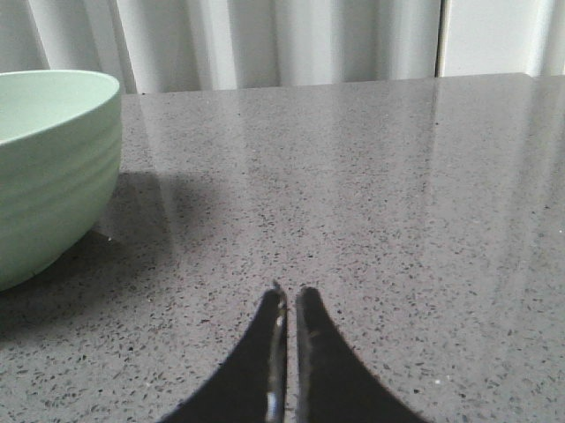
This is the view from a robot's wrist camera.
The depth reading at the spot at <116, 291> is 0.241 m.
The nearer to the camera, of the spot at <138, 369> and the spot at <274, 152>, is the spot at <138, 369>.
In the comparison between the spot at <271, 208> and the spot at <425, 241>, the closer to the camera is the spot at <425, 241>.
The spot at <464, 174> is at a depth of 0.344 m.
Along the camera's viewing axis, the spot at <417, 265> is 0.245 m out.
